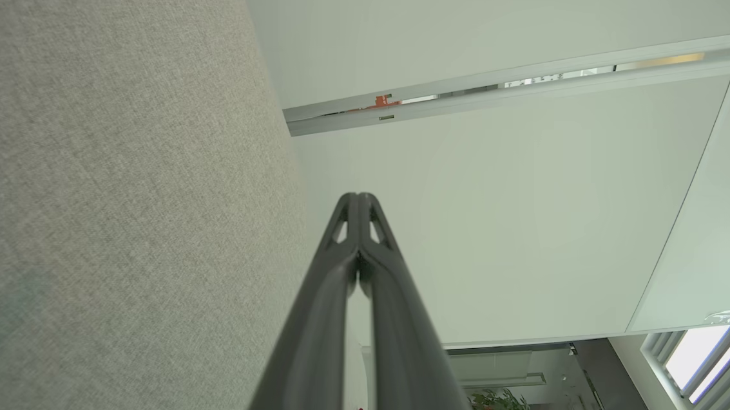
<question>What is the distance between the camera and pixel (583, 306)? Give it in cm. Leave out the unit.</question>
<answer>108.3</answer>
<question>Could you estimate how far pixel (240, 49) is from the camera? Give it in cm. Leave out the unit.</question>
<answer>29.2</answer>
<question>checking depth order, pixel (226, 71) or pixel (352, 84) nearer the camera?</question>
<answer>pixel (226, 71)</answer>
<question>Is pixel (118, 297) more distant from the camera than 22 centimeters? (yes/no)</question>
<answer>no</answer>
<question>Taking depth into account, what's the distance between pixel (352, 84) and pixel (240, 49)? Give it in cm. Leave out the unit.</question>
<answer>42.0</answer>
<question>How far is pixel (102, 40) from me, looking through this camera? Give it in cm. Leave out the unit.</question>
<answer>14.5</answer>
